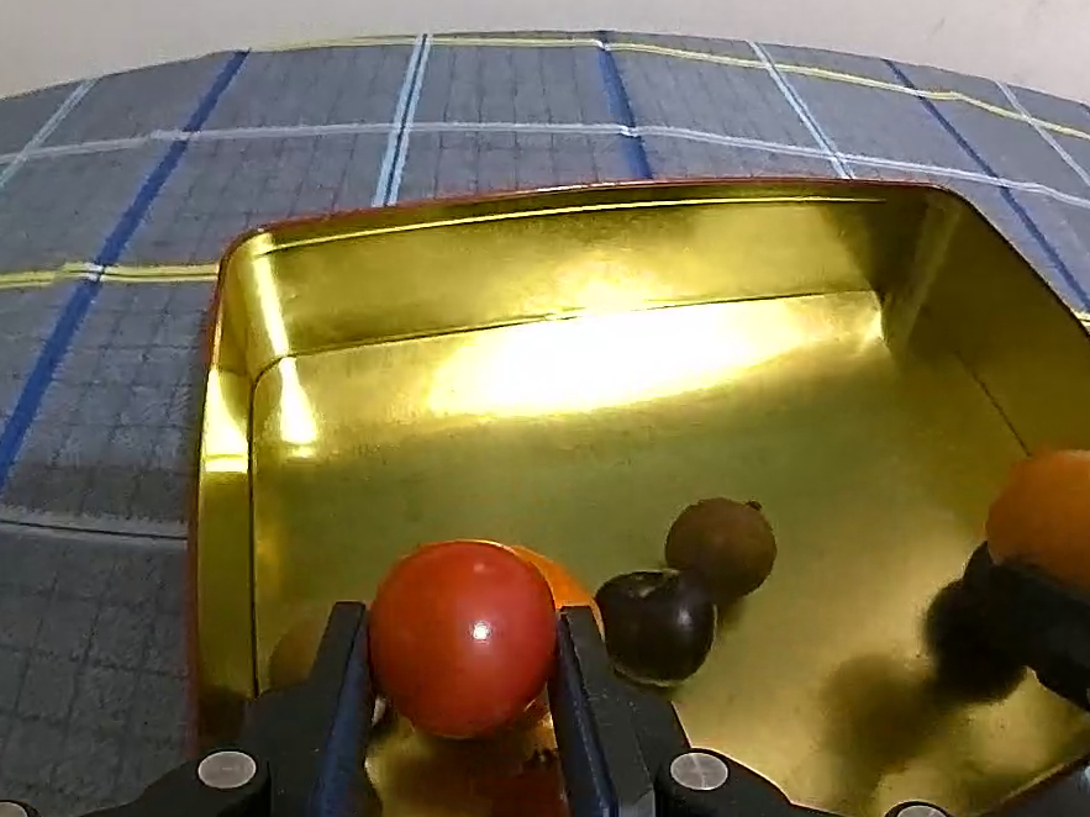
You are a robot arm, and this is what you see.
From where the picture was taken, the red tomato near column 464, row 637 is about 103 millimetres away.
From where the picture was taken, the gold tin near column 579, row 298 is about 230 millimetres away.
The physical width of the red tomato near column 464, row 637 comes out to 27 millimetres.
